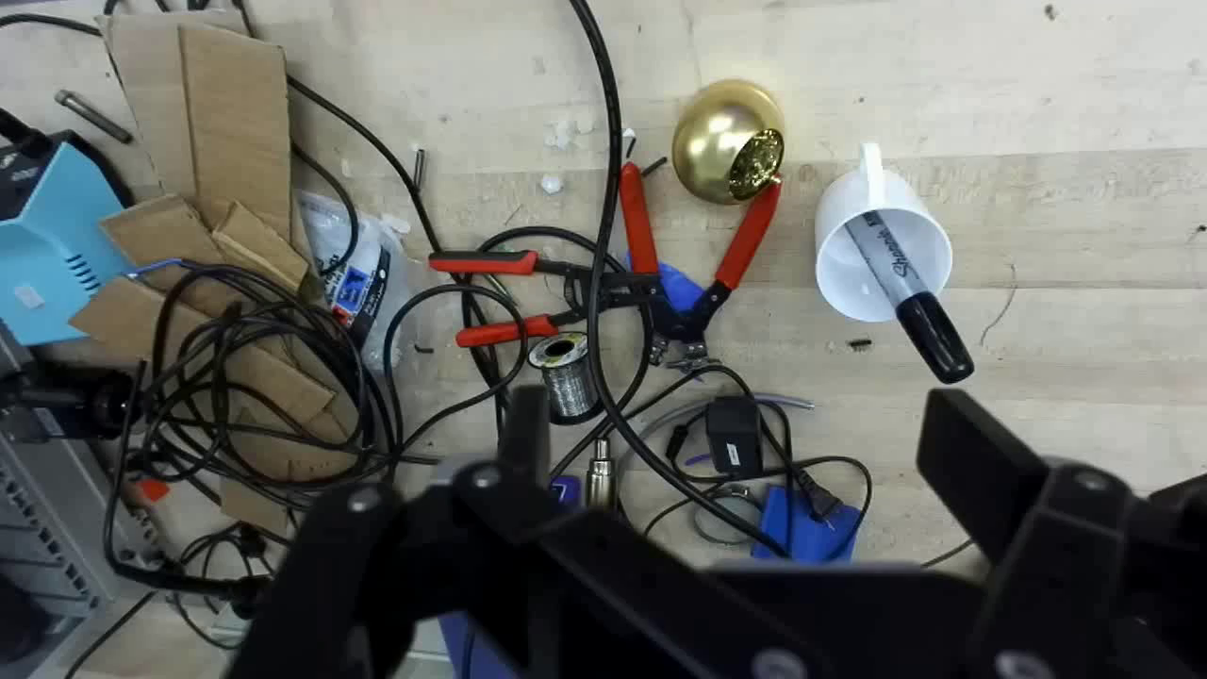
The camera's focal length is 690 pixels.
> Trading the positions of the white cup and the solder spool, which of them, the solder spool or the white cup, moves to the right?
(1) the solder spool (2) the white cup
(1) the solder spool
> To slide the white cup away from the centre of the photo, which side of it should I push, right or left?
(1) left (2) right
(1) left
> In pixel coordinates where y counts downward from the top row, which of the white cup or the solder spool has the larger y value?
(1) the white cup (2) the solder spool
(2) the solder spool
